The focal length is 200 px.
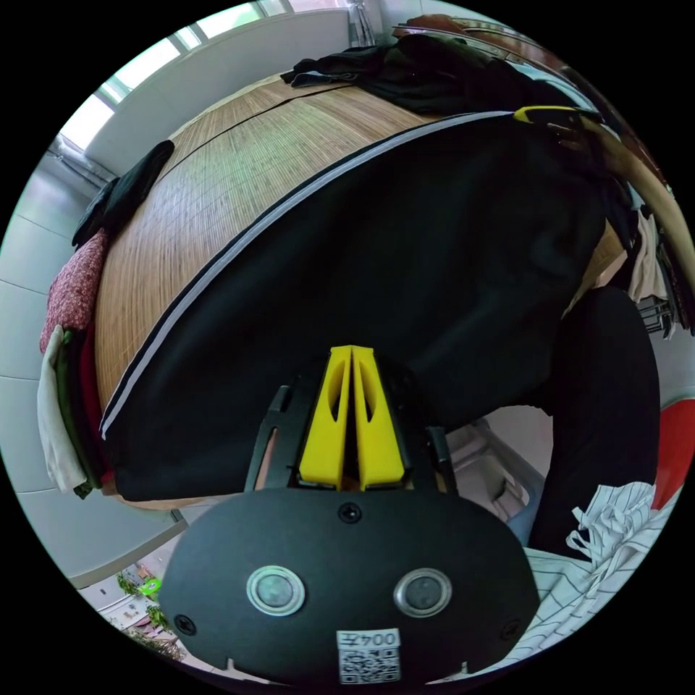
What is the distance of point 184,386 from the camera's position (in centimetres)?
24.9

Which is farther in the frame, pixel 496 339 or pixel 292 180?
pixel 292 180

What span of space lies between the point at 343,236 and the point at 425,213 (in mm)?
117

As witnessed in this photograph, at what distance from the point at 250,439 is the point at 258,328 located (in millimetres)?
143

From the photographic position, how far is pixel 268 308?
23.8 cm

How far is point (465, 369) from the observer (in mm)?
194

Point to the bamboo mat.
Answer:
(239, 181)

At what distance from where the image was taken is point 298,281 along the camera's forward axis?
0.236 m

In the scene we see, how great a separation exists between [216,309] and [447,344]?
293 millimetres

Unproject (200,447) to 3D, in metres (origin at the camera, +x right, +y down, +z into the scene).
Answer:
(-0.229, 0.139, 0.242)

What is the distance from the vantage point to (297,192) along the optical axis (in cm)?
22.4

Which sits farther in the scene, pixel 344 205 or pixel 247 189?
pixel 247 189

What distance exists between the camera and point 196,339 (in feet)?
0.799

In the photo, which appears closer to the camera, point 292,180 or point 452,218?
point 452,218

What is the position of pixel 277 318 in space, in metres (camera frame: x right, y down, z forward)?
(-0.091, -0.046, 0.239)

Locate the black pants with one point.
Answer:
(405, 253)

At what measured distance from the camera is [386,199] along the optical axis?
9.08 inches

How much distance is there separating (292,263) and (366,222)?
0.363ft

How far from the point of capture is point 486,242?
210 millimetres
